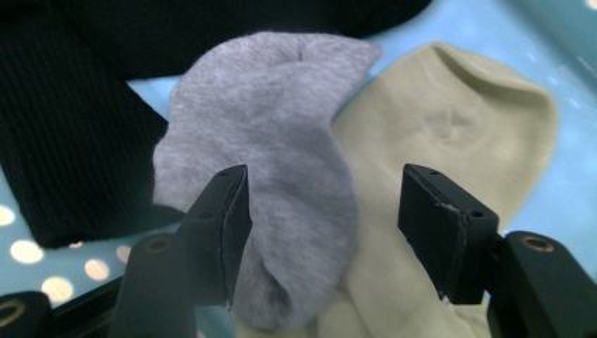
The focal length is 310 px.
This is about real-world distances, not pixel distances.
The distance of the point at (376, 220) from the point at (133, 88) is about 4.9 inches.
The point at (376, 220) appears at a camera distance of 4.9 inches.
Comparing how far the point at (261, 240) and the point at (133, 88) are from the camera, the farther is the point at (133, 88).
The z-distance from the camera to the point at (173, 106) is 4.9 inches.
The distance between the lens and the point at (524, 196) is 4.6 inches.
